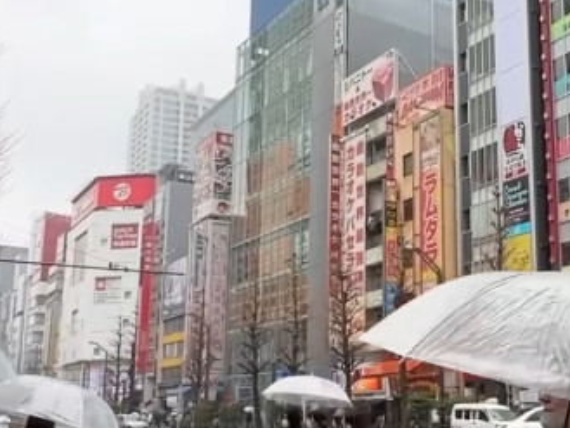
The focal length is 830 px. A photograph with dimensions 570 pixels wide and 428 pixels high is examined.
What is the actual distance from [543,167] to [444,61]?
29.9 meters

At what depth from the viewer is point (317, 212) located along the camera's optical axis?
205 feet

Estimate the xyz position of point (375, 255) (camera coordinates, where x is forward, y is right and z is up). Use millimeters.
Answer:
(55066, 6200, -2770)

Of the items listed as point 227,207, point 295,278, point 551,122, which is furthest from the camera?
point 227,207

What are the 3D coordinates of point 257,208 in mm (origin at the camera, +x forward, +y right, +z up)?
(71911, -1877, 389)

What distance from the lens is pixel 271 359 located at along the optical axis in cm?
6449

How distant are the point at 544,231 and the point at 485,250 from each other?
11.2ft

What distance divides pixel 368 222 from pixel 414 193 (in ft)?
17.3

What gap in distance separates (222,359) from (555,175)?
125ft

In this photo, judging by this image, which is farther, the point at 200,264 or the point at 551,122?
the point at 200,264

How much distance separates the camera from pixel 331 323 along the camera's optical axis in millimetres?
57370

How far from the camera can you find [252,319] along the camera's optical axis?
62273mm

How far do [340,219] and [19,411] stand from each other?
5257cm

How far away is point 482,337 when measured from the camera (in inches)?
109

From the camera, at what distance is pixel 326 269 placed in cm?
6051

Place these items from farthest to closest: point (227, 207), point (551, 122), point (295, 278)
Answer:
point (227, 207), point (295, 278), point (551, 122)

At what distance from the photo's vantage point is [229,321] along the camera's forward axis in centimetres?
7299

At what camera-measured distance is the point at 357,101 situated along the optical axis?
59.0m

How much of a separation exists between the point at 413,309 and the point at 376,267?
51914mm

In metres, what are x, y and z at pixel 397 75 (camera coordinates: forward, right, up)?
(56.55, 7.89, 9.42)

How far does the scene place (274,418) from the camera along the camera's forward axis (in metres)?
54.1

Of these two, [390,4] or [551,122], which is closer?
[551,122]
